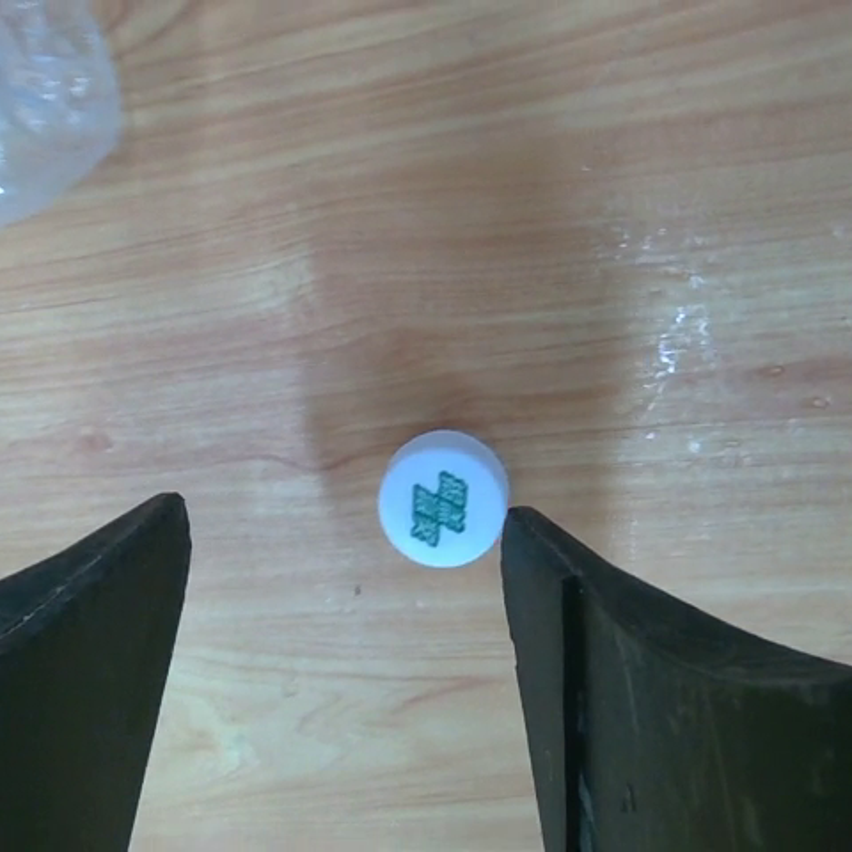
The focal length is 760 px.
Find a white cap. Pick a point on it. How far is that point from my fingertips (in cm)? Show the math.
Where the fingertips would meet: at (341, 514), depth ~ 14.9 cm
White cap: at (444, 489), depth ~ 17.1 cm
Ahead = object depth - fingertip depth = 17.1 - 14.9 = 2.2 cm
Right of the fingertips ~ 2.2 cm
Down from the fingertips ~ -0.3 cm
Distance = sqrt(ahead**2 + right**2 + down**2) = sqrt(2.2**2 + 2.2**2 + (-0.3)**2) = 3.1 cm
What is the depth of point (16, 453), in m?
0.206
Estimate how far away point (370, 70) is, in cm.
16.6
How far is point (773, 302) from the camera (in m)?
0.160
